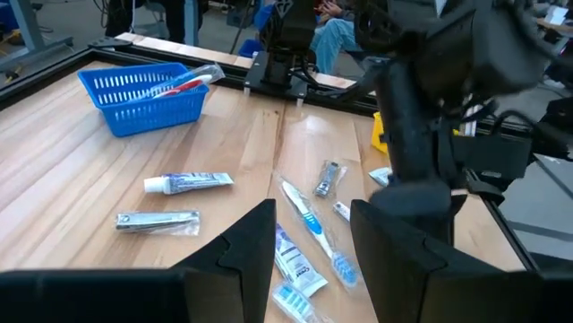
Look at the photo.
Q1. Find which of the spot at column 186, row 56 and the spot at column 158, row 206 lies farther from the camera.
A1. the spot at column 186, row 56

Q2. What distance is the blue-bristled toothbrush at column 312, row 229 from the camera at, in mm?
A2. 338 mm

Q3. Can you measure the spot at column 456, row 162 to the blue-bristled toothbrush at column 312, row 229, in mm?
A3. 165 mm

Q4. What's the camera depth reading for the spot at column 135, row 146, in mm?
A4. 396 mm

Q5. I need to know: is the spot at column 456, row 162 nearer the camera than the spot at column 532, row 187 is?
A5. yep

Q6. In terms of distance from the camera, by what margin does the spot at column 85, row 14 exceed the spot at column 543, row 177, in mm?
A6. 839 mm

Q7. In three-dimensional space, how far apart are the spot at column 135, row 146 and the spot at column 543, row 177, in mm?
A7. 2782 mm

